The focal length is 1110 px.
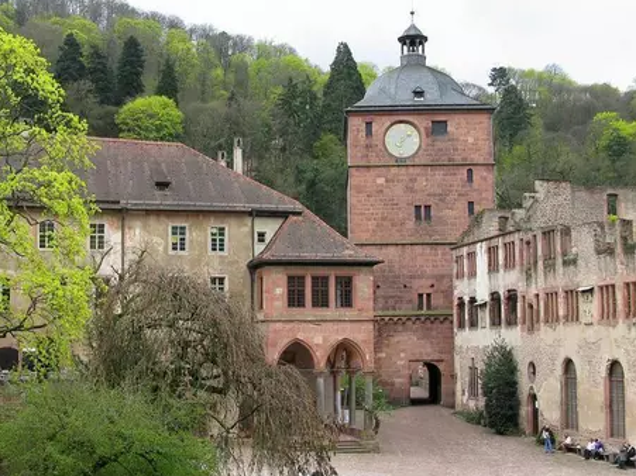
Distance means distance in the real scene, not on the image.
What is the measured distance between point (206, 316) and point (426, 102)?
33977 mm

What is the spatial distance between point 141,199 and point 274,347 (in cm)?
770

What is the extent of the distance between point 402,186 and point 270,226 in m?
12.9

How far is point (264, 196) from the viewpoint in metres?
43.9

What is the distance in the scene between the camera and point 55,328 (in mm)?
26661

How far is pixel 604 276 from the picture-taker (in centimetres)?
3698

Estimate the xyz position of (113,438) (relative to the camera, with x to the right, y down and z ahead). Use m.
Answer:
(-3.10, 3.05, 16.77)

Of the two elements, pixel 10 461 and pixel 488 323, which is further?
pixel 488 323

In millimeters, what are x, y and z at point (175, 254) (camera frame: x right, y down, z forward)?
(-5470, 623, 42593)

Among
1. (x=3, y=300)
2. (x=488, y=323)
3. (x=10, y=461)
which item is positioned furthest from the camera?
(x=488, y=323)

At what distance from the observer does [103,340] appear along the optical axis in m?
22.8

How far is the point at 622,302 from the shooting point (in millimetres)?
35573

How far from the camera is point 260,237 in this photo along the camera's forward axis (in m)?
43.4

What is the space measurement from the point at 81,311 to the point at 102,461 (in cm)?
967

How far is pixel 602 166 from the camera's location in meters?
78.6

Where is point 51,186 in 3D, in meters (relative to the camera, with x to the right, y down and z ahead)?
(-6.55, -1.27, 27.18)

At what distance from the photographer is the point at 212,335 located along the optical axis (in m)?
23.1

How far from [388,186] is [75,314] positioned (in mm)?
30455

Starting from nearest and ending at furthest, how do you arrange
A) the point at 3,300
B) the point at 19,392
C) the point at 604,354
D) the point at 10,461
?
1. the point at 10,461
2. the point at 19,392
3. the point at 3,300
4. the point at 604,354

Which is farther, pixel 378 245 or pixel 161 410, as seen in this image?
pixel 378 245

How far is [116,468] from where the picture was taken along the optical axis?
16663mm

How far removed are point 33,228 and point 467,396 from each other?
2129 cm

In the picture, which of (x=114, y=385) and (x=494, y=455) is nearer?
(x=114, y=385)
